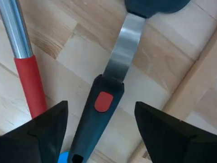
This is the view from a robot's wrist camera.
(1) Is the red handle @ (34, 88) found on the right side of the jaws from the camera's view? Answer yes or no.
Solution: no
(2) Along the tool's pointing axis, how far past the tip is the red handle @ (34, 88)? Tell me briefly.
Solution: Approx. 4.0 cm.
